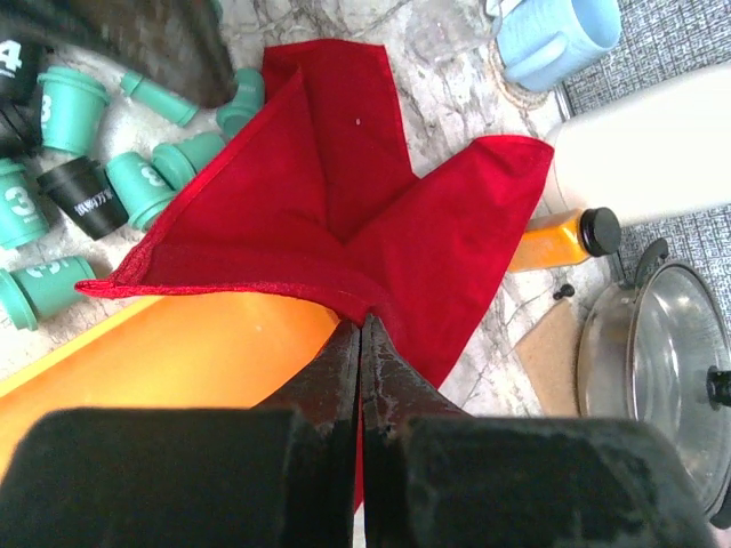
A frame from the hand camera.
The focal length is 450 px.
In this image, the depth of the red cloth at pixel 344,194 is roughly 357 millimetres.
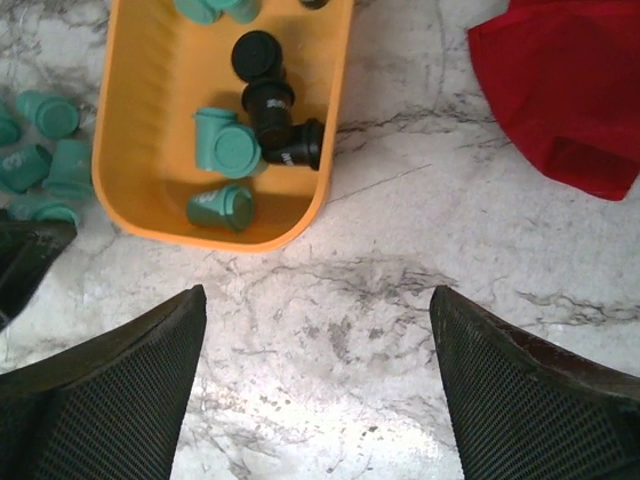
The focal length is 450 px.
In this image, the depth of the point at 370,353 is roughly 326 millimetres.
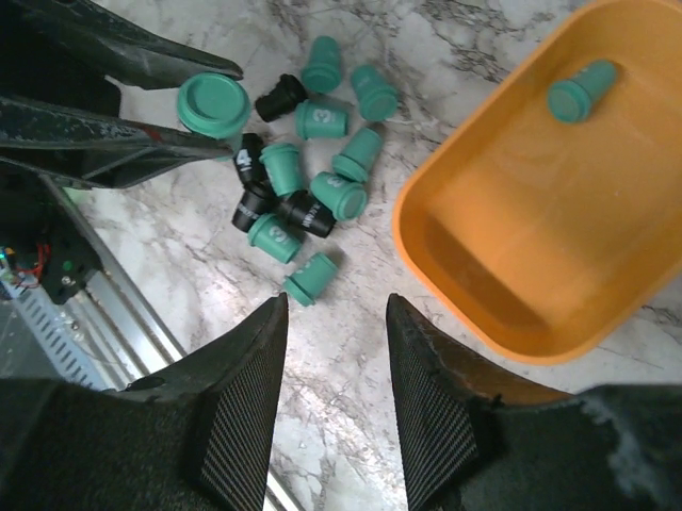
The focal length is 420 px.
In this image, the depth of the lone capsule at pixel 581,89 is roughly 301 millimetres.
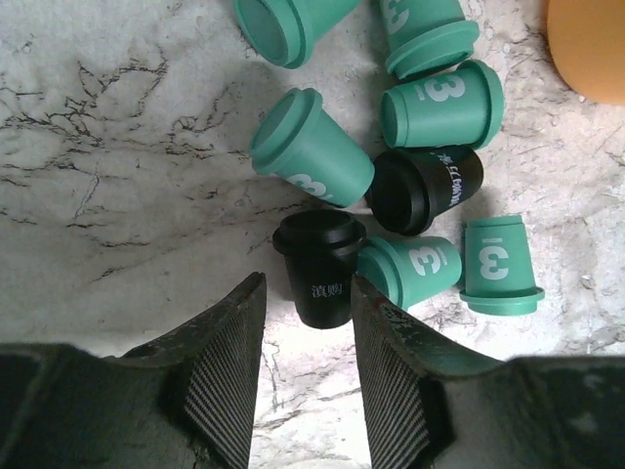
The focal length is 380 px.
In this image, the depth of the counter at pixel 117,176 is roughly 144 millimetres.
